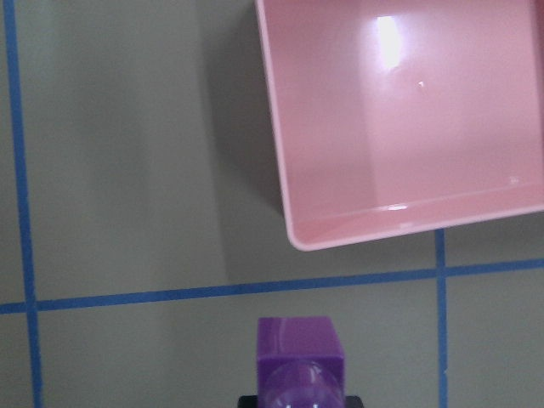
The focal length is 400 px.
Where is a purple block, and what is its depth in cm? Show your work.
Position in the image: (299, 348)
Edges: (257, 362), (343, 362)
Size in pixels = 343 − 257 = 86 px
True size ≈ 3.5 cm
Distance = focal length × true size ÷ size in pixels = 400 × 3.5 ÷ 86 = 16.3 cm
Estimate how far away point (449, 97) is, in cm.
39.8
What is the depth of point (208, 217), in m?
0.387
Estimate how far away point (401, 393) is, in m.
0.412
